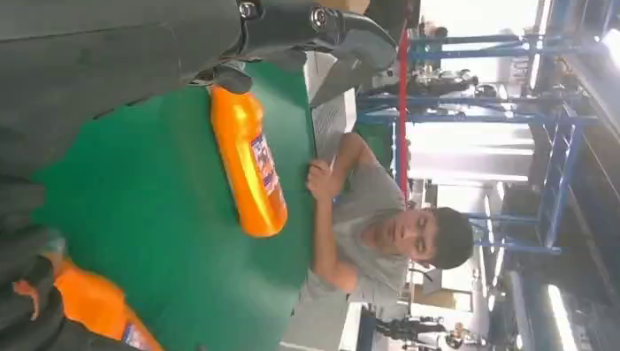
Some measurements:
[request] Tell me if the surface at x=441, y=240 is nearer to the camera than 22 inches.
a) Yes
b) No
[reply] b) No
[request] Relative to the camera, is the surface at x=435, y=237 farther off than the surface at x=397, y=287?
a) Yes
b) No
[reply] b) No
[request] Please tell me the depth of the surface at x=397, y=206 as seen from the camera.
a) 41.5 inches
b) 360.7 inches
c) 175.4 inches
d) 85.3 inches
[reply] a) 41.5 inches
